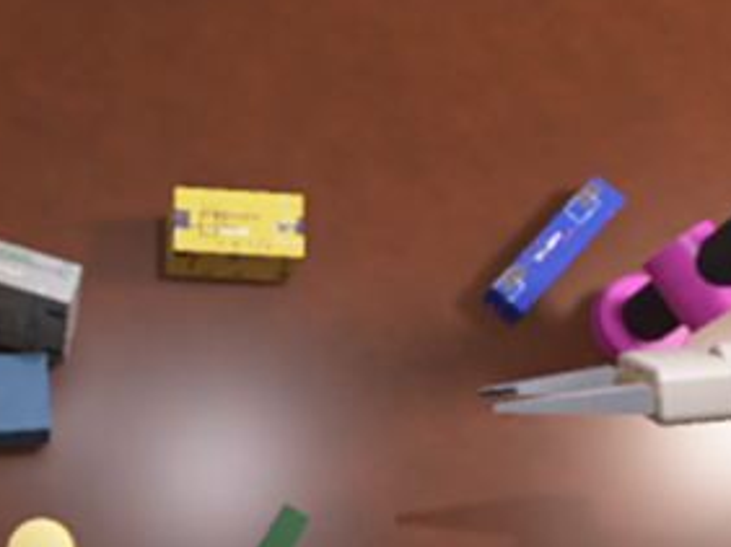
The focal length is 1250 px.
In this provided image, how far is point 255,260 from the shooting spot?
133.1 cm

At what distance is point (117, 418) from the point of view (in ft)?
4.207

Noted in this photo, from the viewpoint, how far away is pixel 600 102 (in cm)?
158.5

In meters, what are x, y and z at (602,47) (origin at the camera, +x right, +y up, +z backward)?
(0.289, 0.277, -1.617)

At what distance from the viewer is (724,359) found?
1.060m

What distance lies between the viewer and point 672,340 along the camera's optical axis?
144.3 cm

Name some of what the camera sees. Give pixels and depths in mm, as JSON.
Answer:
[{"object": "block", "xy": [278, 545], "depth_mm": 1259}]

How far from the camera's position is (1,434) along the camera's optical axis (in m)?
1.195

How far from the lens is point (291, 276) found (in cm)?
137.7

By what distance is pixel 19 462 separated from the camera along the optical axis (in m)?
1.238
